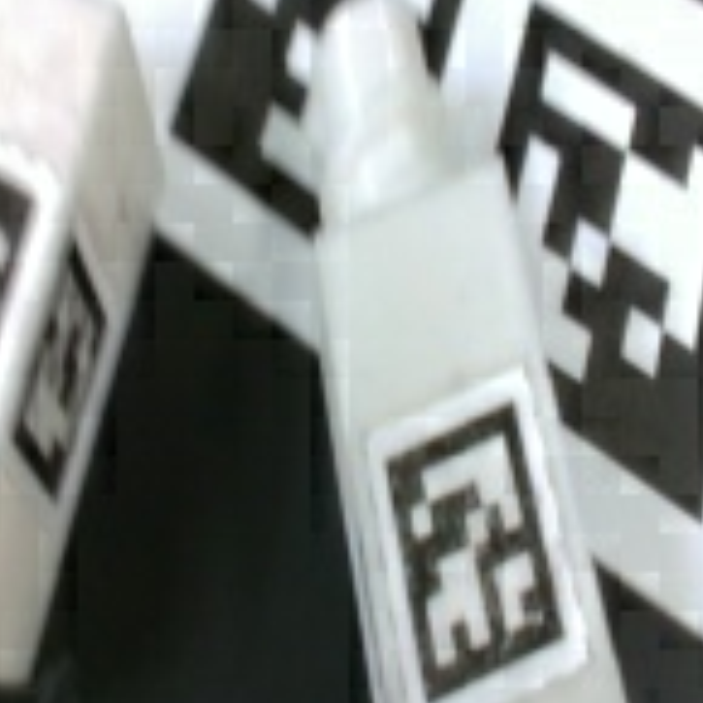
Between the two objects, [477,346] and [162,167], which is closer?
[477,346]

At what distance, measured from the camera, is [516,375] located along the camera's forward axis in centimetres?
10.8

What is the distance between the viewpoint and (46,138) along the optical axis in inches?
4.50

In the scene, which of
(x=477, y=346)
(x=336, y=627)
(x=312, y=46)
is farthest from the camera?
(x=312, y=46)

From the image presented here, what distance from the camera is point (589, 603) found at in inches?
4.02

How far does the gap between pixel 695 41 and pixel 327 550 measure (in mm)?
94

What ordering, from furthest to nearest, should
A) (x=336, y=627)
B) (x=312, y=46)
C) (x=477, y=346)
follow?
(x=312, y=46) > (x=336, y=627) > (x=477, y=346)

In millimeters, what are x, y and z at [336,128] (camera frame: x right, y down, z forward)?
(-2, -21, 125)

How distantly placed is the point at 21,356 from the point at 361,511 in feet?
0.16

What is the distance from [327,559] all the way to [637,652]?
0.05 meters

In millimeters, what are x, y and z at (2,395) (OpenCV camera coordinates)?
(-49, 3, 107)

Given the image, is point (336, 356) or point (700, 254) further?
point (700, 254)

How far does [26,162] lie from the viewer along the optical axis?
0.372 ft

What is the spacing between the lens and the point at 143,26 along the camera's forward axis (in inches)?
5.95

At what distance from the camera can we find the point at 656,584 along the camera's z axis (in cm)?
13.2

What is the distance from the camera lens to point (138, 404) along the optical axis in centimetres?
13.6

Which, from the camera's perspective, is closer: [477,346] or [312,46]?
[477,346]

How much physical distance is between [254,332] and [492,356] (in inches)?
1.92

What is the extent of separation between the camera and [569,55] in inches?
6.01

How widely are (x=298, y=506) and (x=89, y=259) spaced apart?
4.2 cm

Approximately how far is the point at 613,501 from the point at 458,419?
1.69 inches

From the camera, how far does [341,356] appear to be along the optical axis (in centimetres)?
10.9

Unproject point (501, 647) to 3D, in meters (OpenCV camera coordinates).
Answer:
(0.020, 0.022, 0.101)
